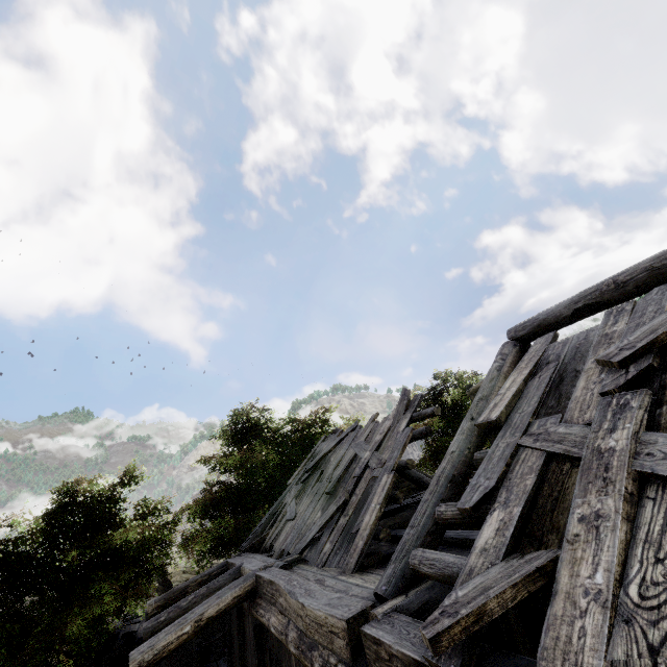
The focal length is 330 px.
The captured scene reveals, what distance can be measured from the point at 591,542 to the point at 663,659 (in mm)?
676

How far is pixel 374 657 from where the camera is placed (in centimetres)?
311

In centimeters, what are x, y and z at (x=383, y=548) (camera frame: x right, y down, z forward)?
(99, 429, 665)

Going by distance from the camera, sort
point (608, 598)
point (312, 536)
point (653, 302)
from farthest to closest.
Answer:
point (312, 536) → point (653, 302) → point (608, 598)

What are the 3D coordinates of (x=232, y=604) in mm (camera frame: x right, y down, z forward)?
(-2044, 5517, 6777)

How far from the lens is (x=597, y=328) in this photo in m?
4.60

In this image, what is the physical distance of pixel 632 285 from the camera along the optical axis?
489 centimetres

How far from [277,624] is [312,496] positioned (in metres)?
4.32

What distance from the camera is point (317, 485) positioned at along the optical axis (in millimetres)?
10211

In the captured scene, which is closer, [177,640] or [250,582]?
[177,640]

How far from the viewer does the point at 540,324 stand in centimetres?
621

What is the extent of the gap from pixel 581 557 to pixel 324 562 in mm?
5675

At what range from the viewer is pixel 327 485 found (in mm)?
9539

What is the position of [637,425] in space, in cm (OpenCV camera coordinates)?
(237, 72, 260)

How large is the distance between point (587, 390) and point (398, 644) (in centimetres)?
306

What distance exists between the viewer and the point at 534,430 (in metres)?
3.59

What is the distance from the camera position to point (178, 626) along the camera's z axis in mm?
6309

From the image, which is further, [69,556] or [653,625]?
[69,556]

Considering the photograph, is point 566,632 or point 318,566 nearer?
point 566,632

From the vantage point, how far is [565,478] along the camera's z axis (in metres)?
2.81

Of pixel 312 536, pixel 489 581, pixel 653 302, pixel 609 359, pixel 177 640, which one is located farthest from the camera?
pixel 312 536

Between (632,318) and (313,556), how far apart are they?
7139 millimetres

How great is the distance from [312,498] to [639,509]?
8.89 m
